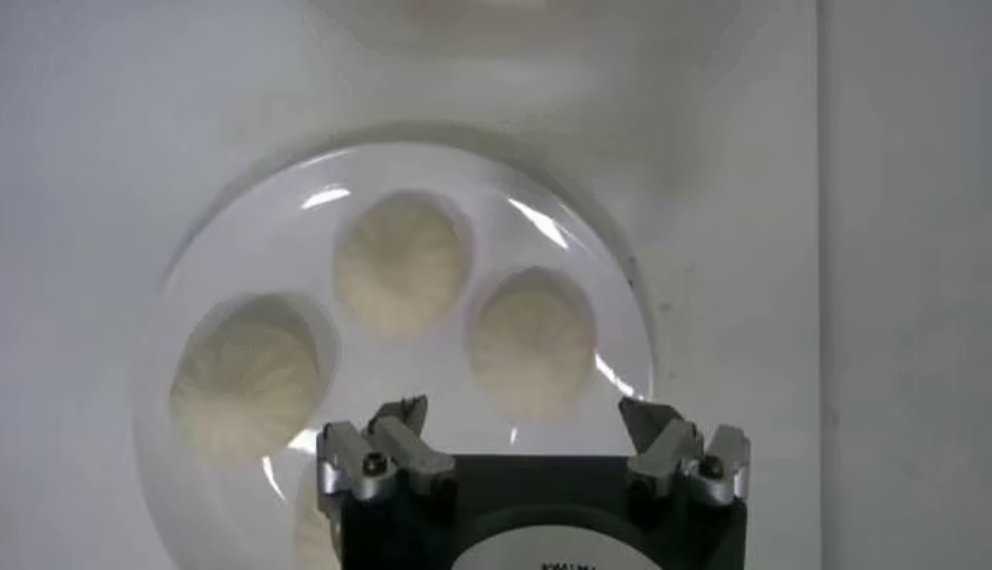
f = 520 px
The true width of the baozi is 9 centimeters.
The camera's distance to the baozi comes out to 34 centimeters.
